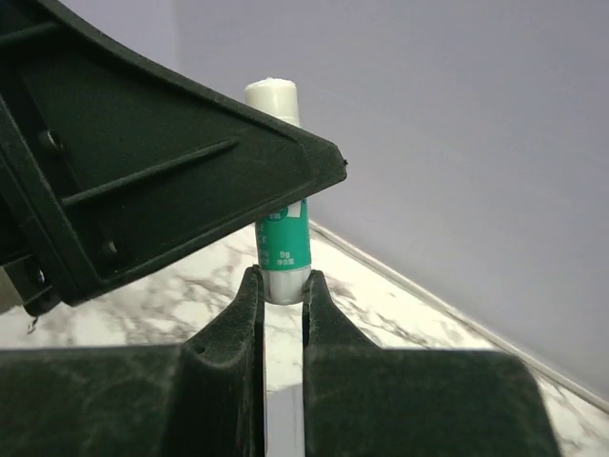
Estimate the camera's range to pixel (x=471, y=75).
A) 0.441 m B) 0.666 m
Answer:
A)
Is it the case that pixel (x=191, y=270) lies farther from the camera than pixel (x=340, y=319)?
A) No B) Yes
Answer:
B)
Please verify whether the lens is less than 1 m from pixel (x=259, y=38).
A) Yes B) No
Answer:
A)
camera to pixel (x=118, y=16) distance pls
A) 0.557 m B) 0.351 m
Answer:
A)
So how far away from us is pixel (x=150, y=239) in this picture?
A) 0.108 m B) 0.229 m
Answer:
A)
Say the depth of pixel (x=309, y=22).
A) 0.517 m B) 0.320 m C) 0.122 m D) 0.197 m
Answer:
A)
